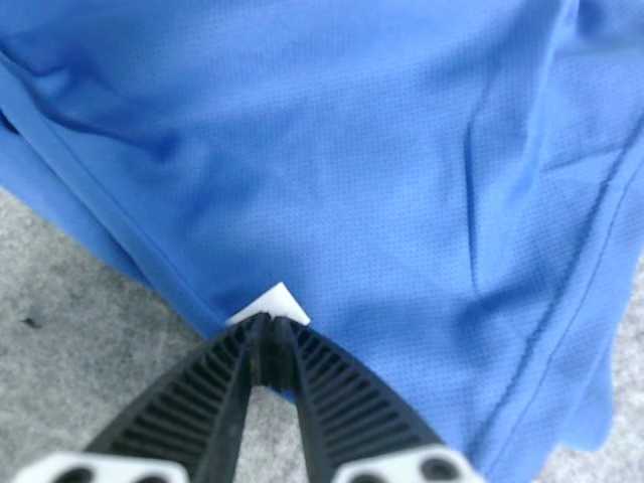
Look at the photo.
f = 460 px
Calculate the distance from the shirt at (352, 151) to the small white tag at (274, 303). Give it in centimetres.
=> 5.4 centimetres.
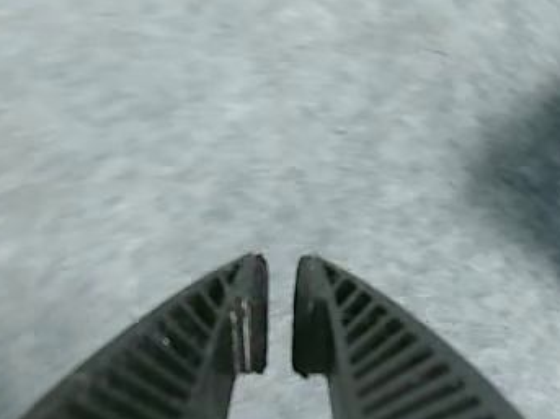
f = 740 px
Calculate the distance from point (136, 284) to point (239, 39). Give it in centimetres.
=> 12.6 centimetres.
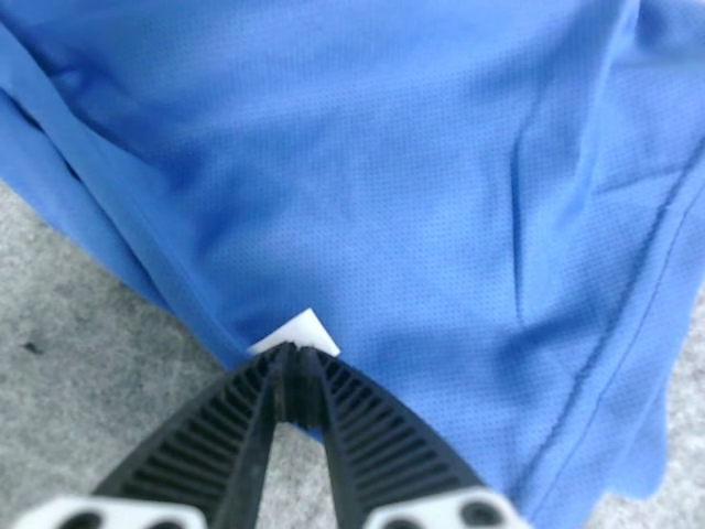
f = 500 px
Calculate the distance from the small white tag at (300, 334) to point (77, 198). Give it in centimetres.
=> 6.7 centimetres.
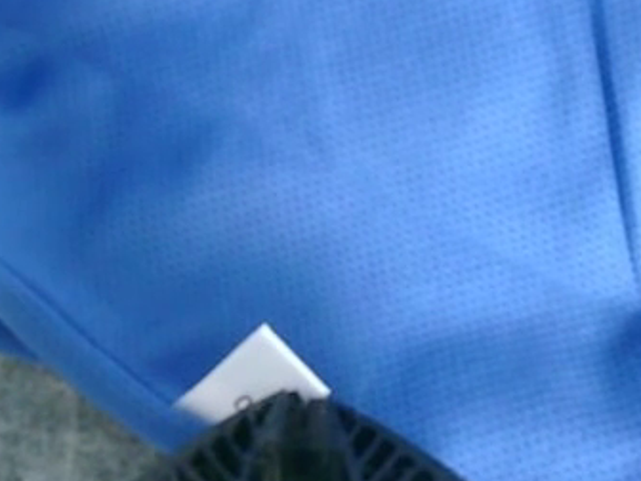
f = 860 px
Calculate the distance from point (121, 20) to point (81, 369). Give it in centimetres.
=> 5.8 centimetres.
